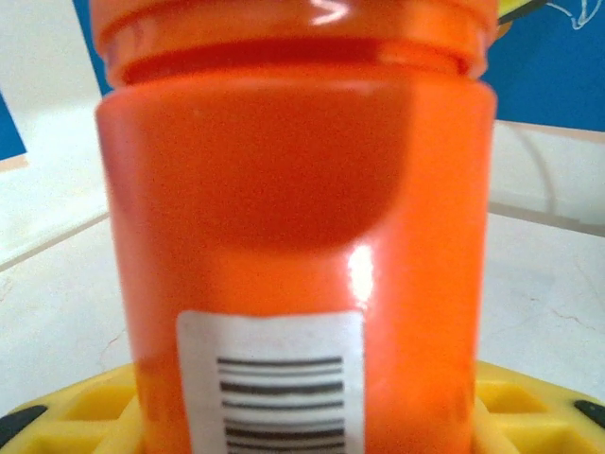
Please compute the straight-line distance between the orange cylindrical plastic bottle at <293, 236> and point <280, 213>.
Around 3 mm.

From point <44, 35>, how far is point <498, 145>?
My estimate is 656 mm.

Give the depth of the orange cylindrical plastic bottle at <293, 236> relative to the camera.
I'd estimate 44 mm.

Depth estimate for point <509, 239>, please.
Roughly 509 mm.

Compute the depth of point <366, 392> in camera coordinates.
Close to 48 mm.

